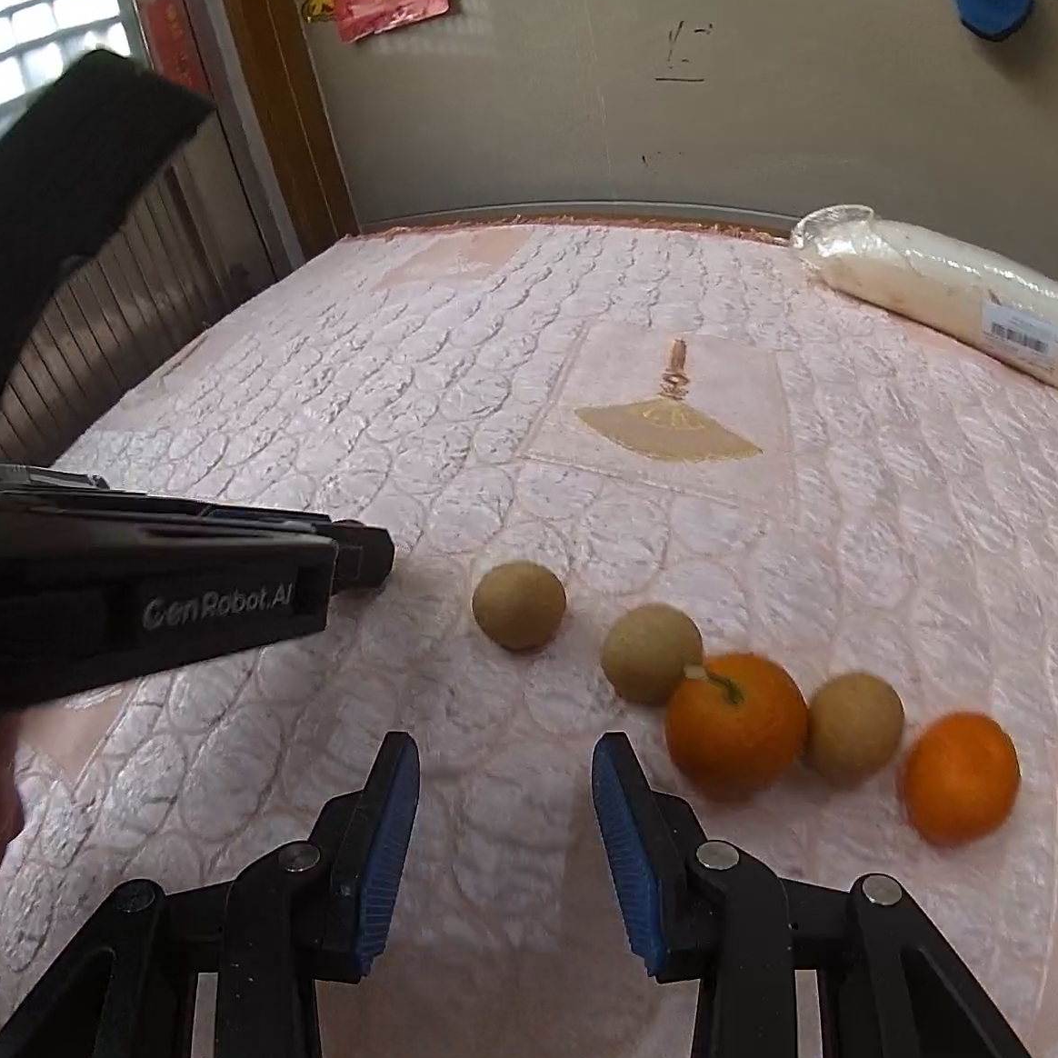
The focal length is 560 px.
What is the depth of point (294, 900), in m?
0.07
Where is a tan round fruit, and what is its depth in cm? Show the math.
Location: (655, 642)
Endpoints: (615, 690), (684, 613)
Size in the image = √((684 − 615)² + (690 − 613)²) = 103 px
True size ≈ 2.6 cm
Distance from the camera = focal length × true size ÷ size in the image = 560 × 2.6 ÷ 103 = 14.1 cm
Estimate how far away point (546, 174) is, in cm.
52.3
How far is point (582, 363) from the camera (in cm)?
25.2
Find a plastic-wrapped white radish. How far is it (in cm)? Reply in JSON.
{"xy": [888, 252], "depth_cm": 22.3}
